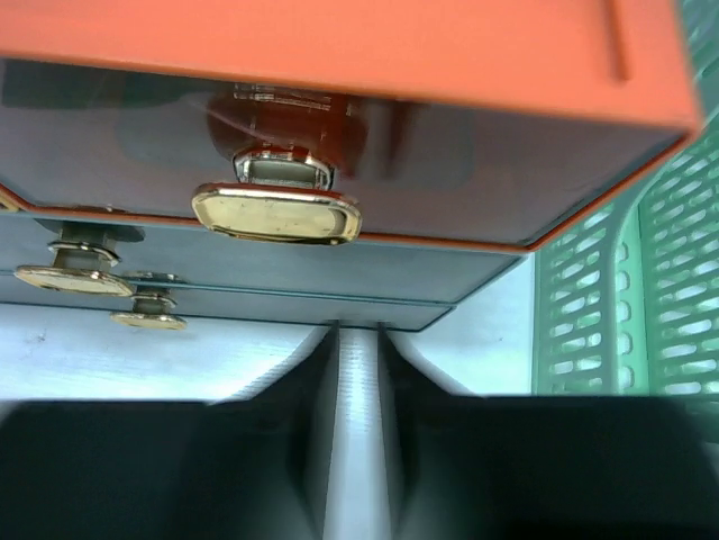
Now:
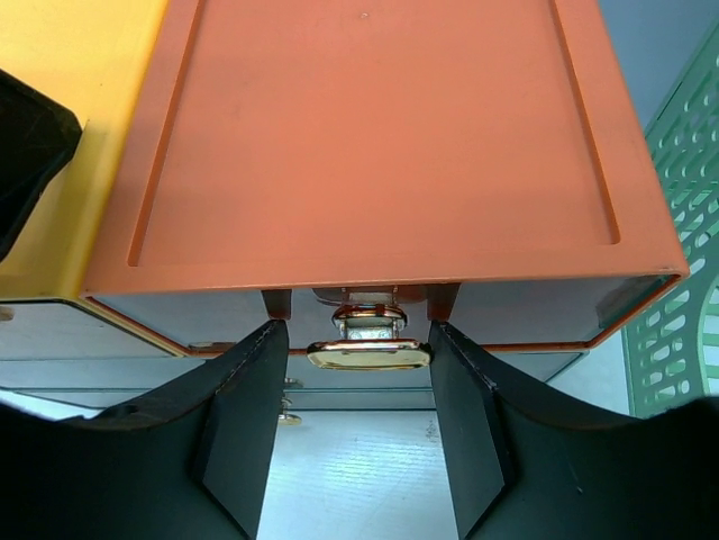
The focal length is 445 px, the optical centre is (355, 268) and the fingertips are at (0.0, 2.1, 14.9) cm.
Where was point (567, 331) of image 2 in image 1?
[514, 225]
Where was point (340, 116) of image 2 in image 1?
out of view
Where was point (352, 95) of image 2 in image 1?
out of view
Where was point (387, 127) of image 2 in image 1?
out of view
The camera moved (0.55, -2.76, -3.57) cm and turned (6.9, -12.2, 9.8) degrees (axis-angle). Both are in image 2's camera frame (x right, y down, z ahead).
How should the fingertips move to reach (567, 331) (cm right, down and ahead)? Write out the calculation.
In image 1: (514, 225)
Lens distortion: small
Corrected for the turn = (514, 225) rotated by (-6.9, 12.2, -9.8) degrees = (623, 239)
Shift in y = 239 − 331 = -92 px
Pixels from centre = 239 − 268 = -29 px
Depth = (focal length × move down − pixels from centre × move ahead) / shift = (445 × (-2.76) − (-29) × (-3.57)) / (-92) = (-1228.2 − 103.53) / (-92) = -1331.73 / (-92) = 14.5 cm
Right of the camera = (x − centre x) × depth / focal length = (567 − 355) × 14.5 / 445 = 6.9 cm
Down from the camera = (y − centre y) × depth / focal length = (331 − 268) × 14.5 / 445 = 2.1 cm
Offset = (right, down, depth) − fingertips = (6.9, 2.1, 14.5) − (0.0, 2.1, 14.9) = (6.9, 0.0, -0.4) cm
Between the fingers? no
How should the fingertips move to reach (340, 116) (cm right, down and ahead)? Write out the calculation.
In image 1: out of view, so can't triangulate
Estimated depth ≈ 14.2 cm
Right of the camera = (x − centre x) × depth / focal length = (340 − 355) × 14.2 / 445 = -0.5 cm
Down from the camera = (y − centre y) × depth / focal length = (116 − 268) × 14.2 / 445 = -4.9 cm
Offset = (right, down, depth) − fingertips = (-0.5, -4.9, 14.2) − (0.0, 2.1, 14.9) = (-0.5, -7.0, -0.7) cm
Between the fingers? no
